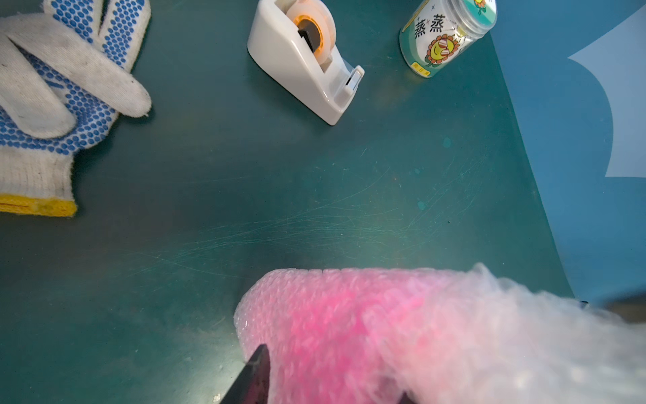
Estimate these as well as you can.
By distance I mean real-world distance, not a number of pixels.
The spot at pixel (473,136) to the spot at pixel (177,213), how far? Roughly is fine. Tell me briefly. Looks like 17 in.
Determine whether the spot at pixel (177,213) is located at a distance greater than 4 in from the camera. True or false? True.
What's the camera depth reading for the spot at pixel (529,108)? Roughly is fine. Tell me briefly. Roughly 16 in from the viewpoint.
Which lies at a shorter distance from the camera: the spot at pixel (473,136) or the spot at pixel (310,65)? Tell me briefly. Pretty sure it's the spot at pixel (310,65).
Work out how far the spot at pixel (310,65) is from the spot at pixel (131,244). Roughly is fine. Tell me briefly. Roughly 8 in in a straight line.
